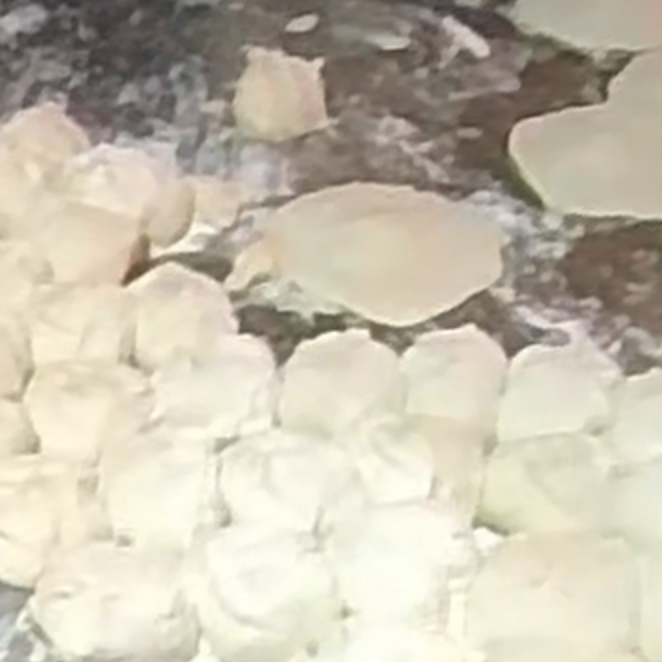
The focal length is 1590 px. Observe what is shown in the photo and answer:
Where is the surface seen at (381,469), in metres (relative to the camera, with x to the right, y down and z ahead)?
(0.018, 0.049, 0.571)

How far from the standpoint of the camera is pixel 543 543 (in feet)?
1.82

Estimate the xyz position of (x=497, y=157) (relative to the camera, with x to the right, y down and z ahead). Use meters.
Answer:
(0.081, -0.085, 0.780)

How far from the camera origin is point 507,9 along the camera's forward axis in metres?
0.88

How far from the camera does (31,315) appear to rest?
2.088 feet

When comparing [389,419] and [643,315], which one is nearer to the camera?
[389,419]

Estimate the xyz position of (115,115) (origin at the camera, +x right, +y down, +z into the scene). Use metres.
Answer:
(-0.112, -0.112, 0.818)

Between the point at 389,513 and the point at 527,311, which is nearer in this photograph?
the point at 389,513

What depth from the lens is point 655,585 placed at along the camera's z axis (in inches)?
21.21

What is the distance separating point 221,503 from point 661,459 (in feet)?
0.52

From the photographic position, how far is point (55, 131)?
750 mm

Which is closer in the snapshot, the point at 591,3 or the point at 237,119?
the point at 237,119

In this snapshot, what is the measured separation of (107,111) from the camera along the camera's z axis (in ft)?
2.69

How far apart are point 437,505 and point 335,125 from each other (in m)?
0.29

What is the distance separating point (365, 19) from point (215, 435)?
0.37 meters

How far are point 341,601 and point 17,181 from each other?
0.28 metres

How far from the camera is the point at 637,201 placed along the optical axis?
0.74 m

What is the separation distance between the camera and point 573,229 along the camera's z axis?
734 mm

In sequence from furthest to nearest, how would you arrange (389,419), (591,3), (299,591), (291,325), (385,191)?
(591,3) → (385,191) → (291,325) → (389,419) → (299,591)

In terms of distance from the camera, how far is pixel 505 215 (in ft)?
2.43

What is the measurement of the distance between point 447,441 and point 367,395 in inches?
1.46

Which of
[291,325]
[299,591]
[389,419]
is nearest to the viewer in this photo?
[299,591]

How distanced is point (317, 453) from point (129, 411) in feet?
0.25
